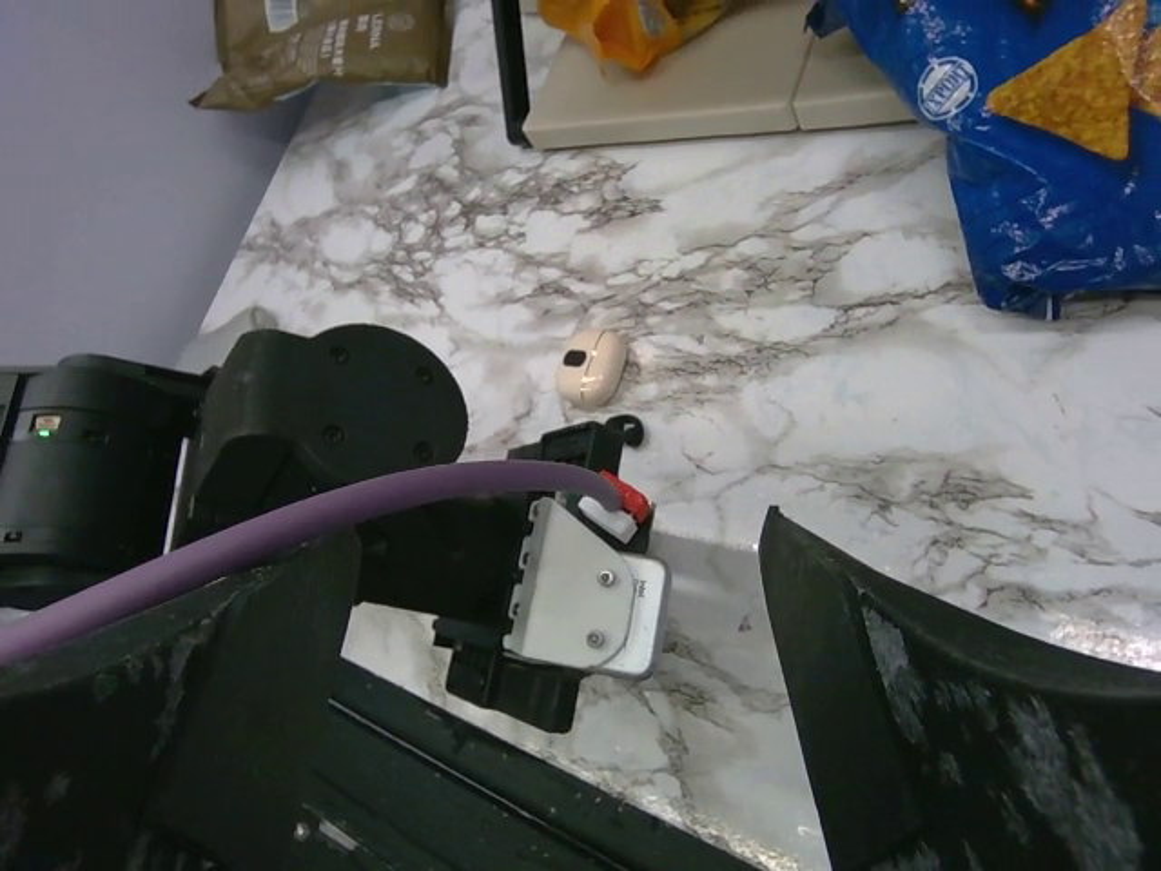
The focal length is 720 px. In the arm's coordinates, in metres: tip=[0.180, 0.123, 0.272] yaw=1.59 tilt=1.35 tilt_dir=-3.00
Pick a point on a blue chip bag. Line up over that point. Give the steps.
Blue chip bag: pixel (1042, 89)
Spot straight below the gripper: (835, 674)
Offset right in the image ≈ 0.154 m
Offset up in the image ≈ 0.244 m
Image right, in the arm's axes = (cos(yaw), sin(yaw)) = (cos(1.59), sin(1.59)) = (-0.019, 1.000)
Image up, in the arm's axes = (-sin(yaw), cos(yaw)) = (-1.000, -0.019)
Move = offset right × image right + offset up × image up = 0.154 × (-0.019, 1.000) + 0.244 × (-1.000, -0.019) = (-0.247, 0.149) m
Goal = tip + move = (0.180, 0.123) + (-0.247, 0.149) = (-0.067, 0.272) m
Length of the move = √((-0.247)² + 0.149²) = 0.288 m
Lined up already (within 0.02 m)? 0.288 ≥ 0.02, so no
